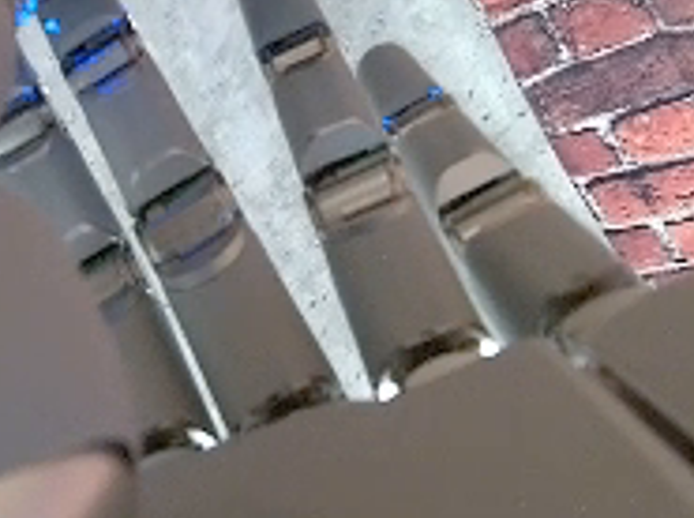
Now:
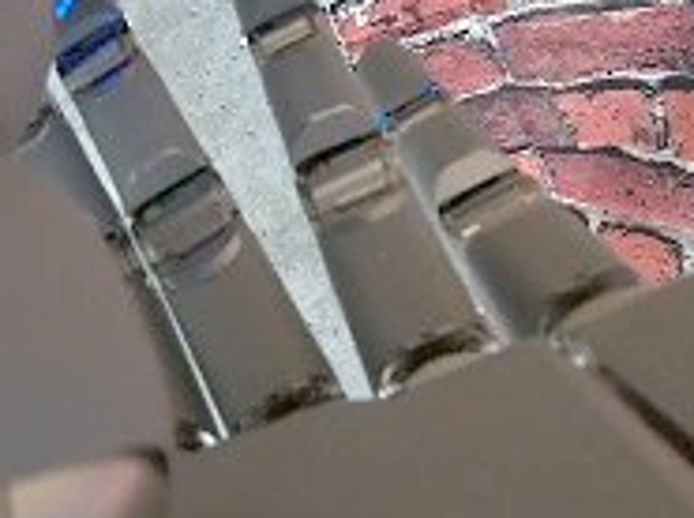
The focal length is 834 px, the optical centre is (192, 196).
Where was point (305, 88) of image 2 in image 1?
[314, 102]
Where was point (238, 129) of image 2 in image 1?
hidden
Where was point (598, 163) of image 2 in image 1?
out of view
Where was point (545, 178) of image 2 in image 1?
out of view
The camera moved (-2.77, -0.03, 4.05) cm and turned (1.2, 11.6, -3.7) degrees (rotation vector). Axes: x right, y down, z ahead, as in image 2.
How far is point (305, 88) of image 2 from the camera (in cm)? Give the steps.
In image 1: (314, 102)
Lens distortion: small, but non-square pixels can throw off triangulation
Estimated depth ≈ 13.9 cm
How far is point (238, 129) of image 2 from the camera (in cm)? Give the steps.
In image 1: hidden, so can't triangulate
Estimated depth ≈ 93.5 cm
